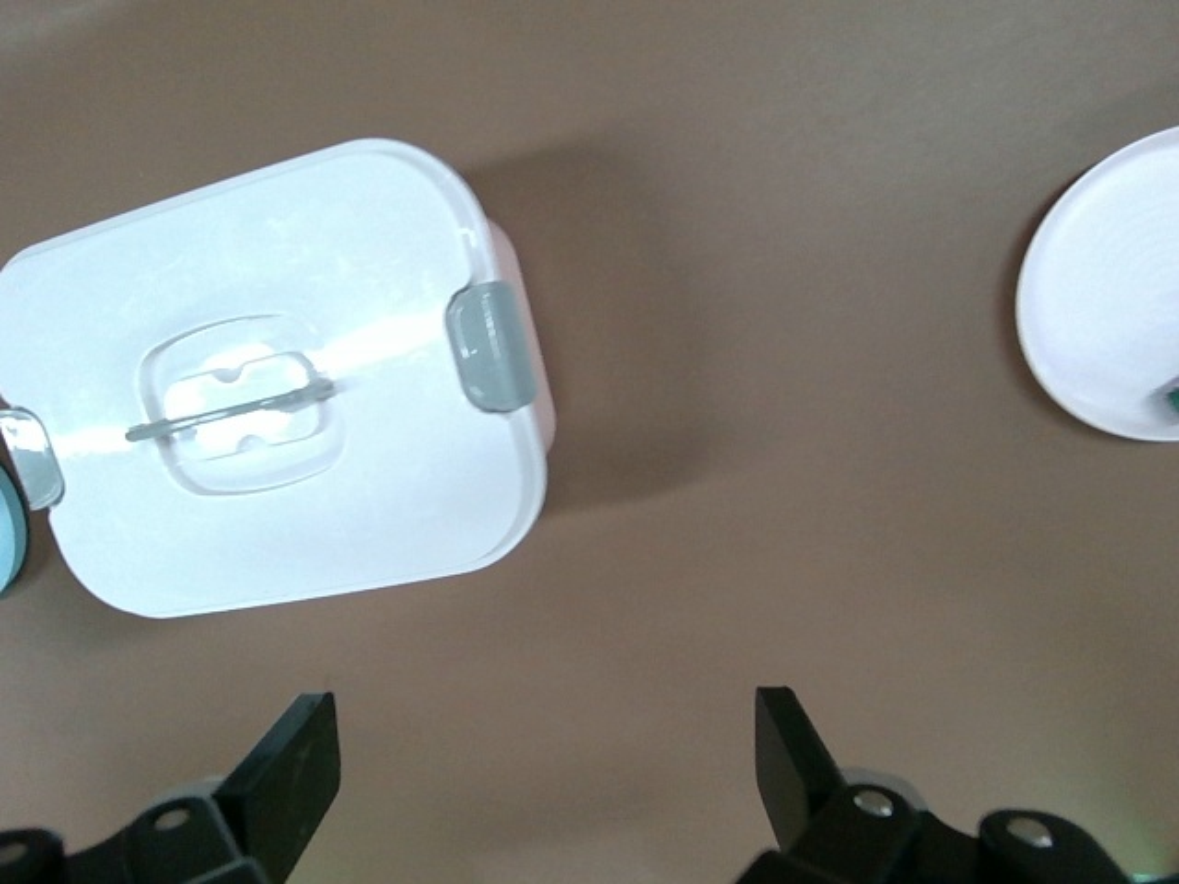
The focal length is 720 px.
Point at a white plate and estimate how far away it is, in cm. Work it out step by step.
Pixel: (1106, 312)
Edges: (1097, 164), (1097, 428)
Span in pixels = 428 - 164 = 264 px
Actual span ≈ 15.9 cm
Distance from the camera = focal length × actual span / span in pixels = 720 × 15.9 / 264 = 43.4 cm
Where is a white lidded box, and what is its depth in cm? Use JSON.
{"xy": [275, 442], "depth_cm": 41.0}
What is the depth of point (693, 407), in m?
0.510
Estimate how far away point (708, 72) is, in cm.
46.0
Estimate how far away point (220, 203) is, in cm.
38.1
